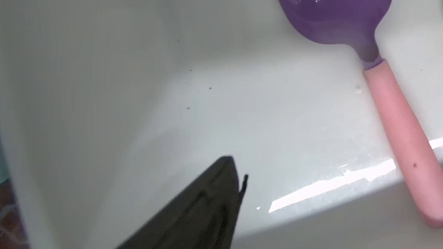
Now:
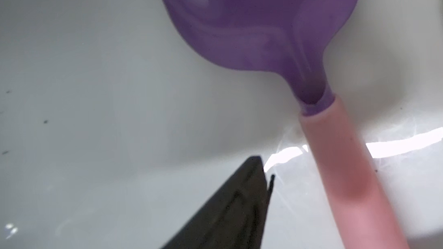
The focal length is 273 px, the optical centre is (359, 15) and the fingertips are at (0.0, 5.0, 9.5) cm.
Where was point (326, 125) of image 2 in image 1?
[379, 74]
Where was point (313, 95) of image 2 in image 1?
[370, 57]
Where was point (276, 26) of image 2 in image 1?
[346, 18]
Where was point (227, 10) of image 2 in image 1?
[318, 11]
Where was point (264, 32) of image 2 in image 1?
[339, 22]
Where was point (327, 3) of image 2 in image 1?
[374, 2]
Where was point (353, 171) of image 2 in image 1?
[397, 101]
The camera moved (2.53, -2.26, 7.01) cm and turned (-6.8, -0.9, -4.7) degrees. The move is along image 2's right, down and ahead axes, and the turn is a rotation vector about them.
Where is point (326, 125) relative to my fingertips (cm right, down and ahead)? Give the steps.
Match in image 1: (379, 74)
Lens distortion: small
With the camera's turn undone = (379, 74) rotated by (6.8, 0.9, 4.7) degrees = (379, 42)
Parallax in y = 42 - 125 = -83 px
Pixels from centre = 42 - 15 = 27 px
Depth = (focal length * move down - pixels from centre * move ahead) / parallax = (273 * (-2.26) - 27 * 7.01) / (-83) = (-616.98 - 189.27) / (-83) = -806.25 / (-83) = 9.7 cm
Right of the camera ~ -1.2 cm
Down from the camera ~ 3.7 cm
From the fingertips = (right, down, depth) - fingertips = (-1.2, 3.7, 9.7) - (0.0, 5.0, 9.5) = (-1.2, -1.3, 0.2) cm
Between the fingers? maybe
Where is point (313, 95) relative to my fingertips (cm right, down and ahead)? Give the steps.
Match in image 1: (370, 57)
Lens distortion: small
With the camera's turn undone = (370, 57) rotated by (6.8, 0.9, 4.7) degrees = (372, 25)
Parallax in y = 25 - 95 = -70 px
Pixels from centre = 25 - 15 = 10 px
Depth = (focal length * move down - pixels from centre * move ahead) / parallax = (273 * (-2.26) - 10 * 7.01) / (-70) = (-616.98 - 70.1) / (-70) = -687.08 / (-70) = 9.8 cm
Right of the camera ~ -1.7 cm
Down from the camera ~ 2.7 cm
From the fingertips = (right, down, depth) - fingertips = (-1.7, 2.7, 9.8) - (0.0, 5.0, 9.5) = (-1.7, -2.3, 0.3) cm
Between the fingers? no
